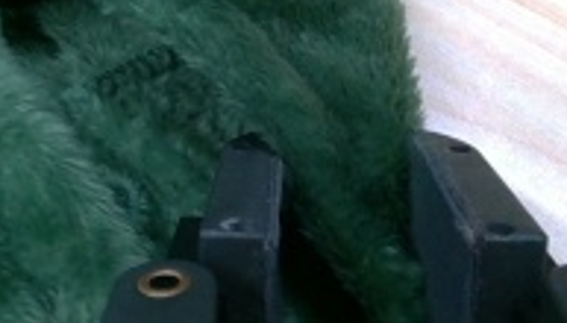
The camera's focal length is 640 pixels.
(1) How far away does the garment at (101, 121) sit from the point where this was shot? Answer in mm. Leave out the unit.
Solution: 92
(2) How far do you reckon the surface at (239, 207) is from the garment at (101, 121)? Answer in mm. Leave out the unit.
Solution: 30
(3) need distance the surface at (113, 268) to the surface at (280, 107)
Answer in mm. Leave out the unit.
Solution: 31
(4) Give me the direct distance from the surface at (315, 1) to the surface at (204, 1). Answer in mm. Leave out the unit.
Solution: 17
(5) For this image, determine the depth of the surface at (224, 16). Answer in mm. Leave out the unit.
Solution: 89
